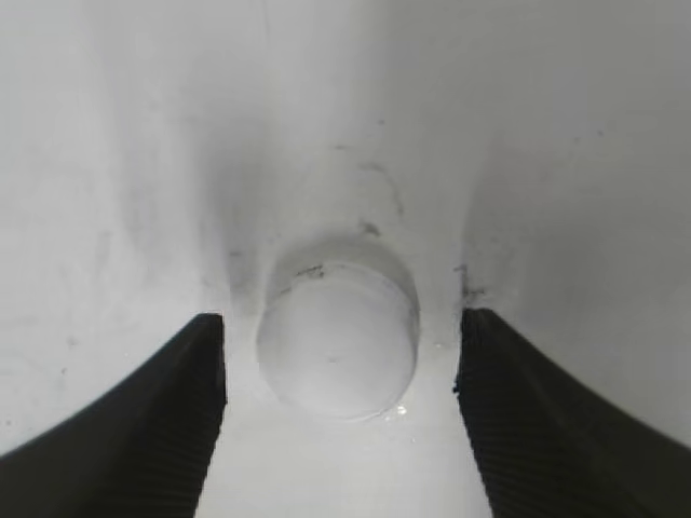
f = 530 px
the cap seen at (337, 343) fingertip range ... 0.5 cm
